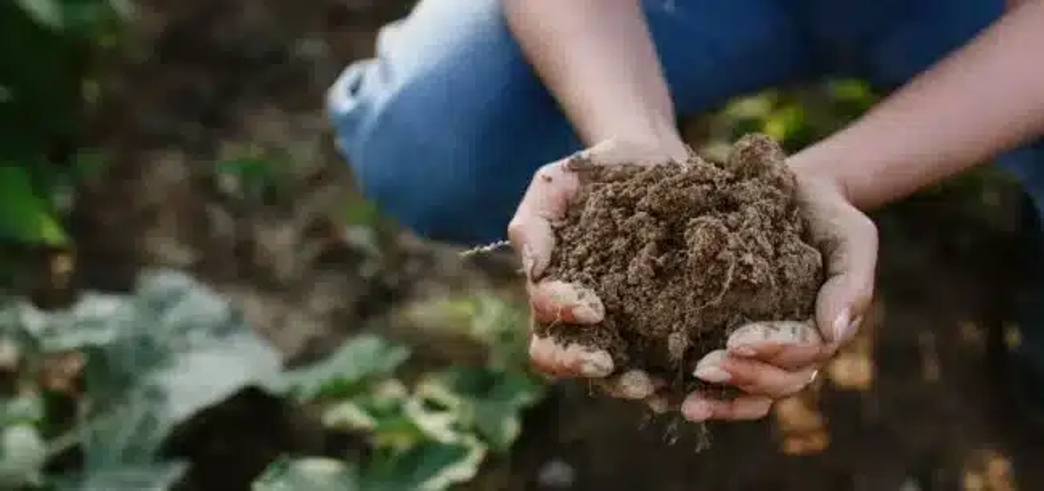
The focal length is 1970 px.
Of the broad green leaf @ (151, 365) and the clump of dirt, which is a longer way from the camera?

I think the broad green leaf.

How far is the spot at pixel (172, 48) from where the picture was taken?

Close to 160 centimetres.

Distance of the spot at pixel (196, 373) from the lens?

123 centimetres, roughly.

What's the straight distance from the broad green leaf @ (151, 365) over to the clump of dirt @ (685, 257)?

About 46 centimetres, straight-line.

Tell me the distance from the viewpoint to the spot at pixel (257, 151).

It's 151 centimetres away.

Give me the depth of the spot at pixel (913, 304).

That's 135 centimetres.

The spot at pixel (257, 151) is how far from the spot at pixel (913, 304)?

I'd say 51 centimetres.

